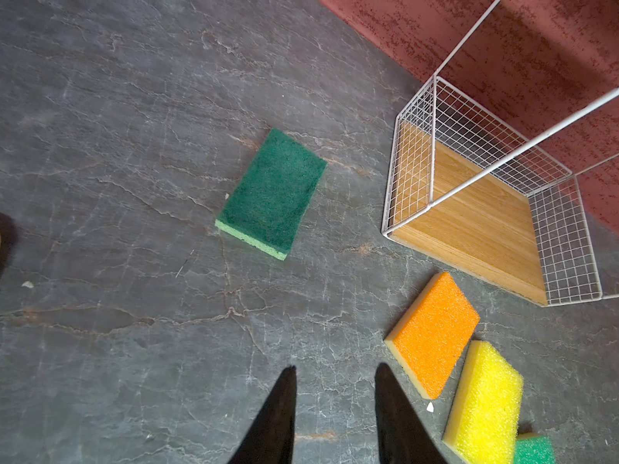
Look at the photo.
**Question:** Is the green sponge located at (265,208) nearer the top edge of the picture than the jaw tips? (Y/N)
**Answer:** Y.

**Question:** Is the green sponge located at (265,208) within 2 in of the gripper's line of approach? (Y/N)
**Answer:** N.

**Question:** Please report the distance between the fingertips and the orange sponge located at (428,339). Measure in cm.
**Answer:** 21.5 cm.

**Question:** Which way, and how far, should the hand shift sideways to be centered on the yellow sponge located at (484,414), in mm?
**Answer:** Right by 159 mm.

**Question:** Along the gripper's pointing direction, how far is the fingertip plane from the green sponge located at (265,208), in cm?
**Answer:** 16.7 cm.

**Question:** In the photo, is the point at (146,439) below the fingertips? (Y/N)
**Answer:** Y.

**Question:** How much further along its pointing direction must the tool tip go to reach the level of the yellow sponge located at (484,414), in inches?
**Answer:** 4.0 in.

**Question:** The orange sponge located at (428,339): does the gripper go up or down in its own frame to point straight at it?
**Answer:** Down.

